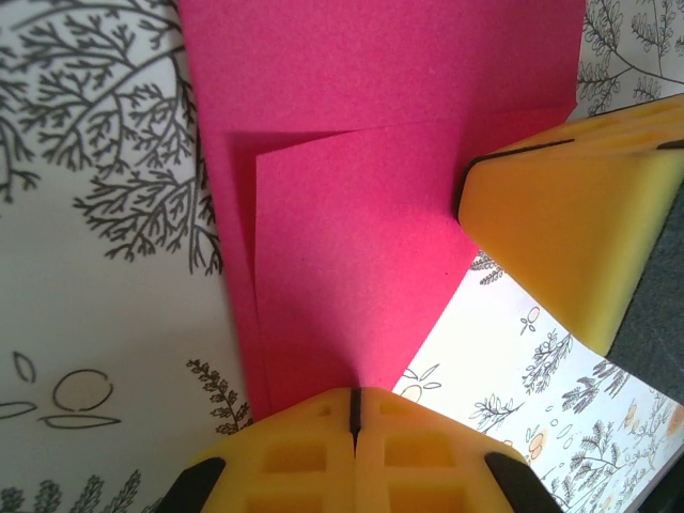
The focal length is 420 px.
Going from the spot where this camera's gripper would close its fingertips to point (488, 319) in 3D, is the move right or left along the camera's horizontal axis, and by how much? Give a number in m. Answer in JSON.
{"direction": "right", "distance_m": 0.039}

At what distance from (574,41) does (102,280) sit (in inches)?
4.48

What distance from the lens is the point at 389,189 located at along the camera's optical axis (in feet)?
0.267

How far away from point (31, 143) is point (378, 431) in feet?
0.211

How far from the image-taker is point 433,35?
77mm

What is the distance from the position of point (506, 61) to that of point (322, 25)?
0.152ft

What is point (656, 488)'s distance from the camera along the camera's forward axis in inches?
12.54

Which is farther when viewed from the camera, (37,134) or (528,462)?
(528,462)

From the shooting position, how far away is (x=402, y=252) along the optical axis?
8.8 centimetres

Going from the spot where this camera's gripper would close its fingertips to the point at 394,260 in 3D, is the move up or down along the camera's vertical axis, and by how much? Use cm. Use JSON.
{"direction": "up", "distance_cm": 3.4}

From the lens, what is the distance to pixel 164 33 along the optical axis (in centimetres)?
5.4

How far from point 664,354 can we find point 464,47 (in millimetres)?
66

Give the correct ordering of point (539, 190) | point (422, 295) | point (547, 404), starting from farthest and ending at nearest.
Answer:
point (547, 404)
point (422, 295)
point (539, 190)

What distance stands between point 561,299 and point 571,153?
0.084 ft

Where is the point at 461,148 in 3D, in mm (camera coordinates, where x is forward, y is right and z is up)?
(89, 25, 23)

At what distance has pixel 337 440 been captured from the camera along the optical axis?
67mm

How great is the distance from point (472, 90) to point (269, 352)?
6.7 centimetres

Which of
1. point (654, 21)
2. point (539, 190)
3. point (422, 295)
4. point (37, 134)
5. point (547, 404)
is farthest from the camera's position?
point (547, 404)

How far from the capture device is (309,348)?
0.082 m

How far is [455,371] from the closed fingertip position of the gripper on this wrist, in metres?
0.036

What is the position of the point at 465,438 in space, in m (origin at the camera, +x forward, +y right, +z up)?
(0.067, 0.019, -0.029)

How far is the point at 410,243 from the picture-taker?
0.292 feet

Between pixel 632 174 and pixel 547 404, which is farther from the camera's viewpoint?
pixel 547 404

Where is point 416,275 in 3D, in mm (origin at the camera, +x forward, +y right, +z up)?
(93, 16, -4)

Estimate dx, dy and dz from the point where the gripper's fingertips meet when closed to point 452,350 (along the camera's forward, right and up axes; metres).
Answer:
(0.018, 0.027, 0.009)

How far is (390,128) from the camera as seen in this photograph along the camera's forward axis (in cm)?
7.7
